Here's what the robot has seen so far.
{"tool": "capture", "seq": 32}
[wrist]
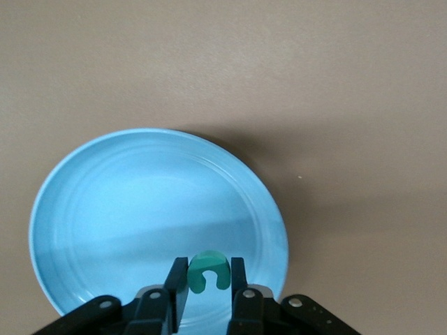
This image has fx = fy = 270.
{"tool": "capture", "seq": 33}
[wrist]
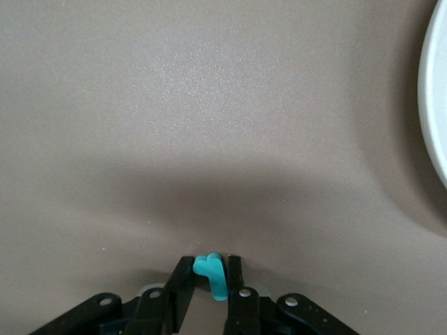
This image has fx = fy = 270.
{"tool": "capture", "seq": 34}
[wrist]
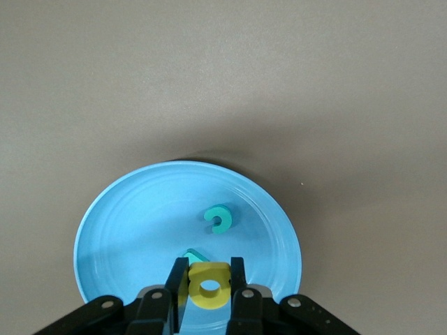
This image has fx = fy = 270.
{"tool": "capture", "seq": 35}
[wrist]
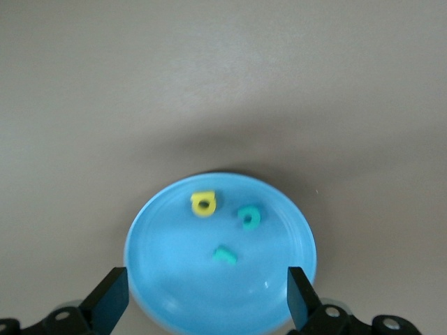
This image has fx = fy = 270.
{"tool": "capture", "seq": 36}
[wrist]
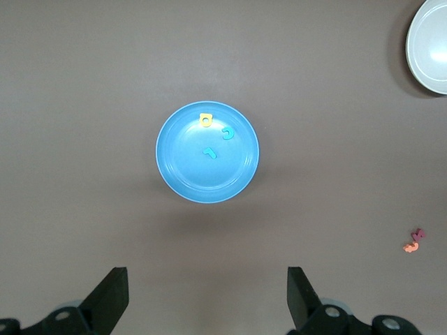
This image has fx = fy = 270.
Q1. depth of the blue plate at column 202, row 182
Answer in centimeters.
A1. 54.5 cm

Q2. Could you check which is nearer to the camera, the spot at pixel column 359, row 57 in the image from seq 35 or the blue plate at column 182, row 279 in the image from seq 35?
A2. The spot at pixel column 359, row 57 in the image from seq 35

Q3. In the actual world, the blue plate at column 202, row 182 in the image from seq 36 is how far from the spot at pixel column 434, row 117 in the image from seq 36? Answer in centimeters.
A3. 50.0 cm

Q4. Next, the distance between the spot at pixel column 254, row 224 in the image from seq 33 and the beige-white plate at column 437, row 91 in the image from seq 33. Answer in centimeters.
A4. 11.5 cm

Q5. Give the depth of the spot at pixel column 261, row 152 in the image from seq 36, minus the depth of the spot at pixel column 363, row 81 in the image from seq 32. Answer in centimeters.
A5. 35.3 cm

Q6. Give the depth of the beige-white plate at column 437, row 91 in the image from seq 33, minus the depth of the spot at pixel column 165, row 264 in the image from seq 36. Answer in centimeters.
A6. -44.5 cm

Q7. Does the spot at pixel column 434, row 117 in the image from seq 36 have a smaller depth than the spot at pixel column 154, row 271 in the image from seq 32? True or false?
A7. False

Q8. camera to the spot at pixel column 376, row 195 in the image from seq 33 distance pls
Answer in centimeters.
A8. 15.5 cm

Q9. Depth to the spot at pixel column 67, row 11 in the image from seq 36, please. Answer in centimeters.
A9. 48.2 cm

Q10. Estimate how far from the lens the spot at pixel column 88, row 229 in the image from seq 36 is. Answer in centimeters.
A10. 55.5 cm

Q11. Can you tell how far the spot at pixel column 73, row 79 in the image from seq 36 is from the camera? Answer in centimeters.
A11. 50.3 cm

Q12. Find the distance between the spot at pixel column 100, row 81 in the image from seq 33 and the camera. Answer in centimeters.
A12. 14.3 cm

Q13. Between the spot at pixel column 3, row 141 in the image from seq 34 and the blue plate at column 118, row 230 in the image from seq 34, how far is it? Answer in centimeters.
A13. 12.4 cm

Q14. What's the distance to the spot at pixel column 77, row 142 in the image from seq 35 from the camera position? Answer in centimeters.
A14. 26.9 cm

